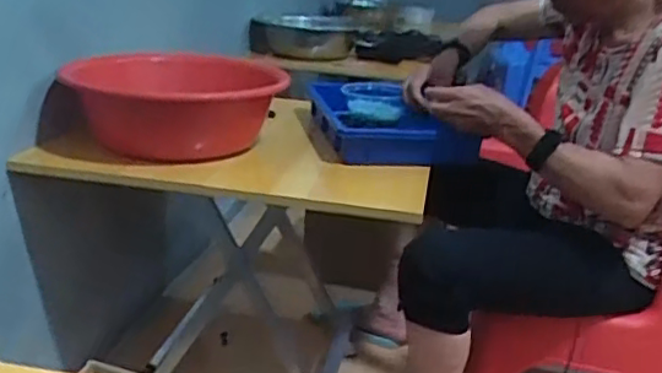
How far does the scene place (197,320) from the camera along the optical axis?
1345 millimetres

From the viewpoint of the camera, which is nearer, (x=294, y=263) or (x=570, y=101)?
(x=570, y=101)

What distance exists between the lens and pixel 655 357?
1.214m

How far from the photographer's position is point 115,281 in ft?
5.182

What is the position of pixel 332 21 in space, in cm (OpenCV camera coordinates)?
(0.6, -51.8, 220.7)

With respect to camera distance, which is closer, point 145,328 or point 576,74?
point 576,74

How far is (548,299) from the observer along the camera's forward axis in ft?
3.778

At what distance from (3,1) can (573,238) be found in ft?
3.176

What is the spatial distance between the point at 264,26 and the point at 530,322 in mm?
1163

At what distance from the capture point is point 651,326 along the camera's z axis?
1183 millimetres

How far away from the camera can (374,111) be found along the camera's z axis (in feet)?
4.721

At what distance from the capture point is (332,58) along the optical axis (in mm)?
2169

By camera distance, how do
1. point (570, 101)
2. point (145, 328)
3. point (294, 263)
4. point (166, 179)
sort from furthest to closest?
point (294, 263) > point (145, 328) > point (570, 101) > point (166, 179)

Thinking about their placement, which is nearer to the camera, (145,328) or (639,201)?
(639,201)

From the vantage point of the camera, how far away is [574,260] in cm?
117.1

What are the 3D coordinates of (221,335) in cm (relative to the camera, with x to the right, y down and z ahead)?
(-26.4, 35.9, 169.1)

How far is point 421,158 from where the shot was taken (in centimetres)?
121.9

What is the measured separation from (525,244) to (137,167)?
2.032 feet

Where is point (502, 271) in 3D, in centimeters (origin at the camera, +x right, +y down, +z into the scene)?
(26.7, 13.3, 109.7)

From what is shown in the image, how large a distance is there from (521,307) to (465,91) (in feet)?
1.184

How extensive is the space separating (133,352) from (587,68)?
1.229 meters

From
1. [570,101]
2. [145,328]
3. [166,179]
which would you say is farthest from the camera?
[145,328]

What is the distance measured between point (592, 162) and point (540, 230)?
0.179m
